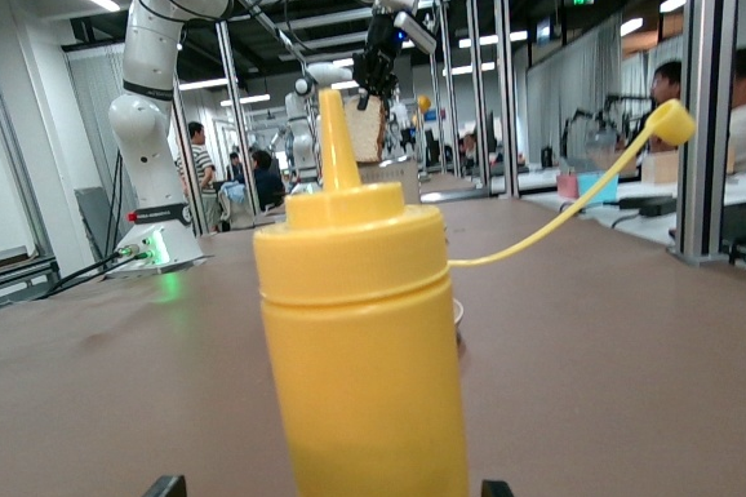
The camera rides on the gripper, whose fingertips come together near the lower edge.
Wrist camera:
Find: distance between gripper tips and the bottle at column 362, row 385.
It measures 1.8 in.
